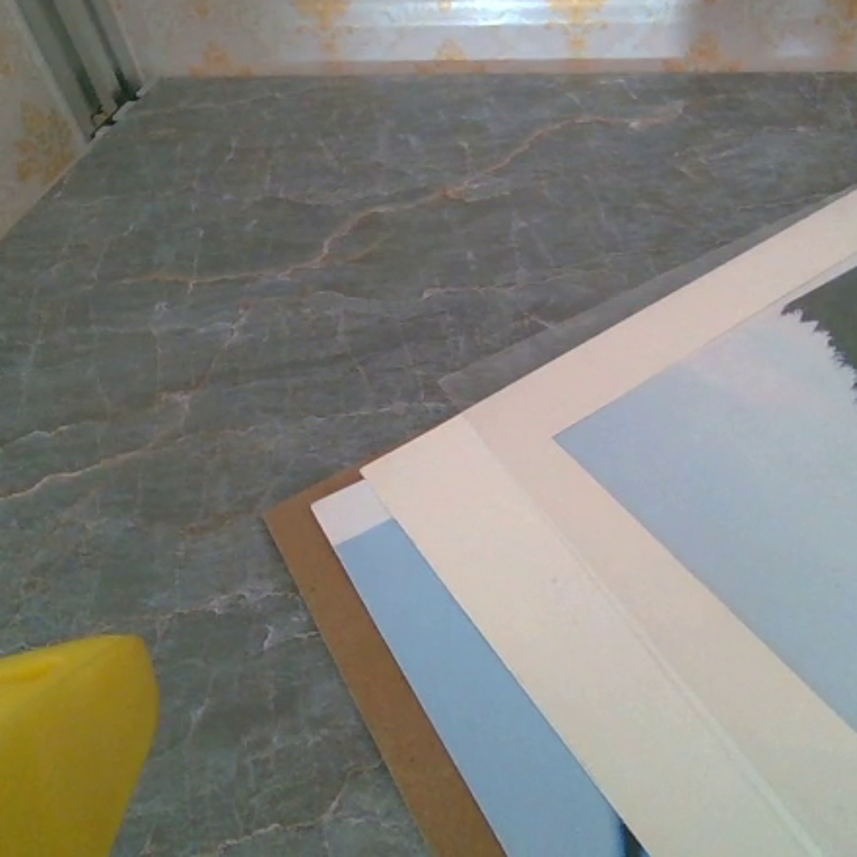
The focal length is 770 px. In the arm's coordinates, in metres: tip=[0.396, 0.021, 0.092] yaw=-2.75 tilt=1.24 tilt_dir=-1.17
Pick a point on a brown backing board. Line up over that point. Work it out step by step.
Brown backing board: at (442, 803)
Where the gripper would land: (535, 852)
Gap right in the image ≈ -0.020 m
Gap up in the image ≈ 0.010 m
Image right, in the arm's axes = (cos(yaw), sin(yaw)) = (cos(-2.75), sin(-2.75)) = (-0.924, -0.382)
Image up, in the arm's axes = (-sin(yaw), cos(yaw)) = (0.382, -0.924)
Move = gap right × image right + gap up × image up = -0.020 × (-0.924, -0.382) + 0.010 × (0.382, -0.924) = (0.022, -0.002) m
Goal = tip + move = (0.396, 0.021) + (0.022, -0.002) = (0.418, 0.019) m
Length of the move = √(0.022² + (-0.002)²) = 0.022 m
Lined up before moving (within 0.02 m)? 0.022 ≥ 0.02, so no
